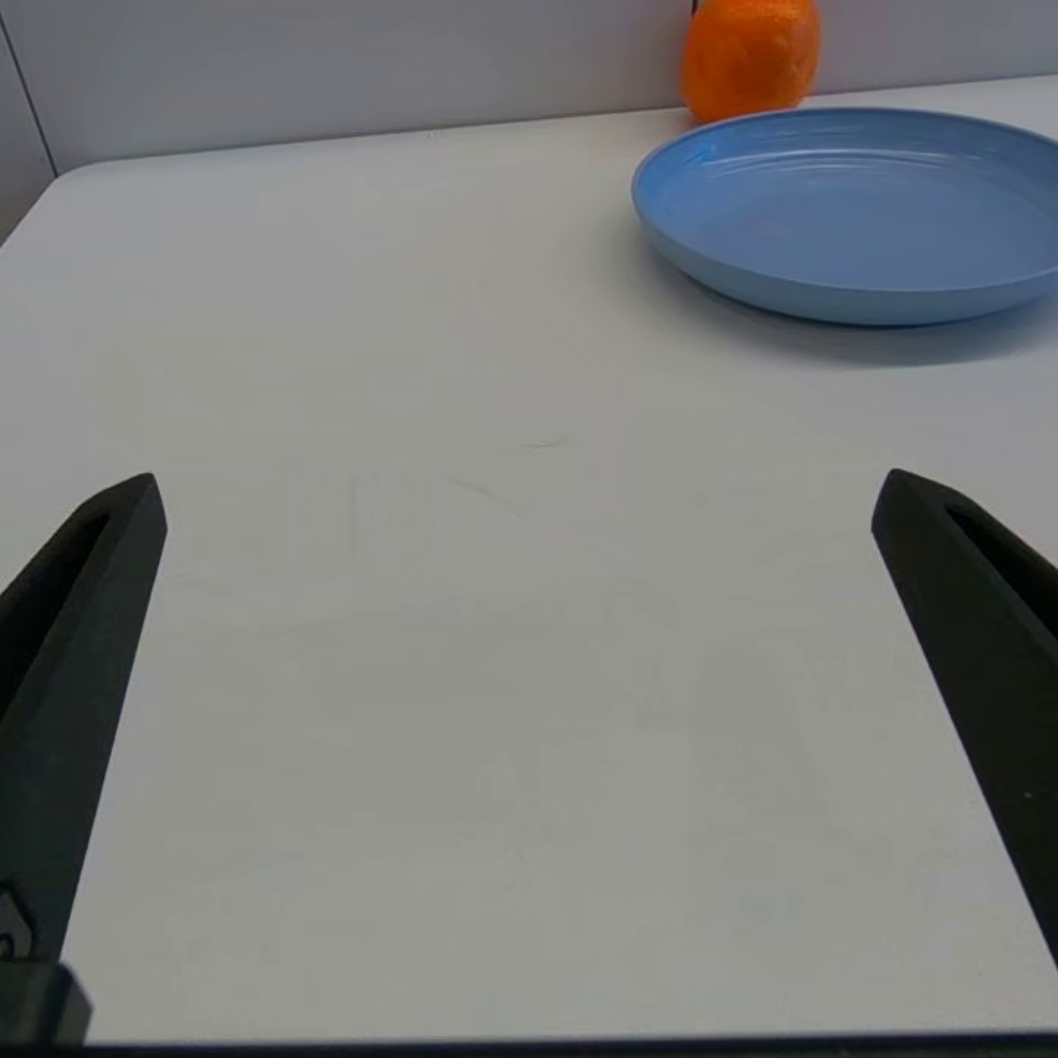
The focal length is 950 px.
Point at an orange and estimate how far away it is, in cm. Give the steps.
Position in the image: (750, 55)
Edges: (681, 62), (819, 62)
Span in pixels = 819 − 681 = 138 px
Real span ≈ 7.3 cm
Depth = focal length × real span ÷ span in pixels = 950 × 7.3 ÷ 138 = 50.3 cm
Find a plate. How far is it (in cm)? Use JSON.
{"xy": [880, 209], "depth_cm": 44.0}
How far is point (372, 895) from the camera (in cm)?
21.2
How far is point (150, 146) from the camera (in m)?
0.59
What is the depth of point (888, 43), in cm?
56.2
